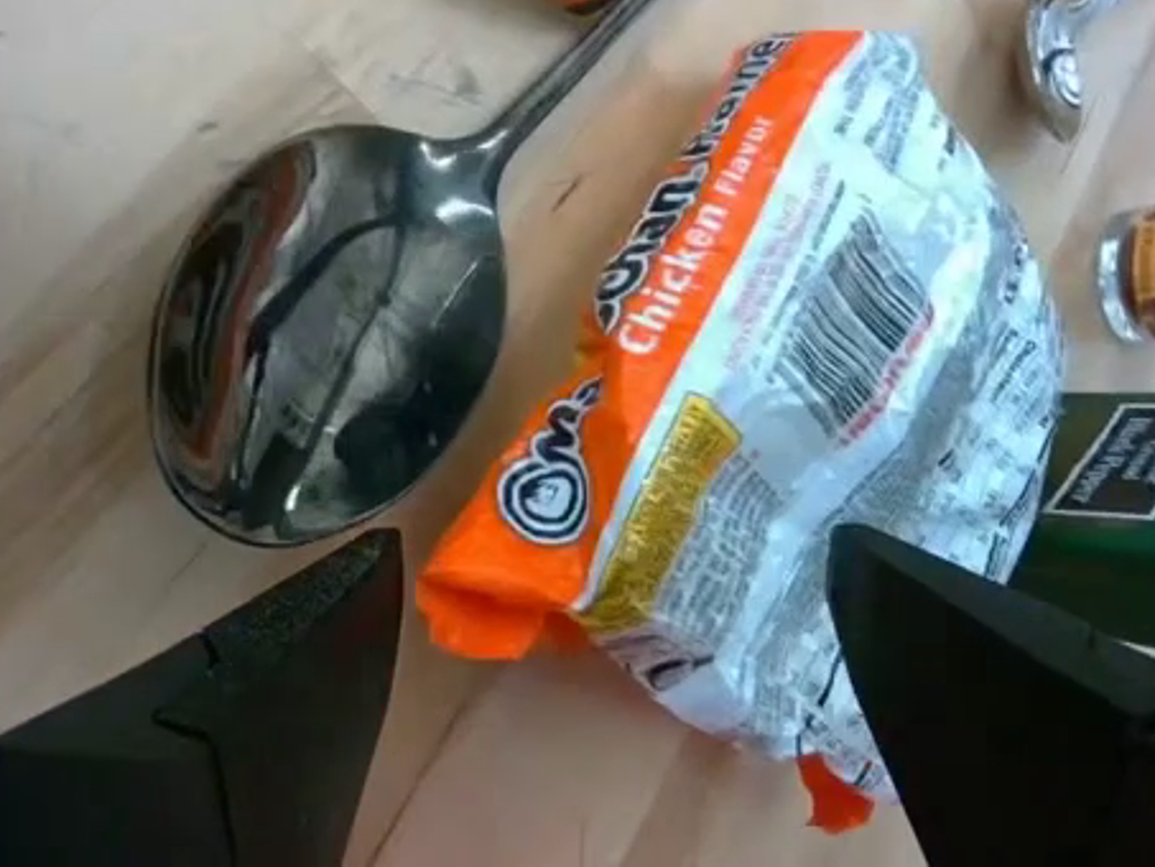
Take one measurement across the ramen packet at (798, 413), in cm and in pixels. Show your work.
True size ≈ 10.5 cm
Opposite edges: (652, 695), (949, 126)
Size in pixels = √((949 - 652)² + (695 - 126)²) = 642 px
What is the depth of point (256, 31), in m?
0.12
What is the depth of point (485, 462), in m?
0.13
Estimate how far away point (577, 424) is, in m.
0.11
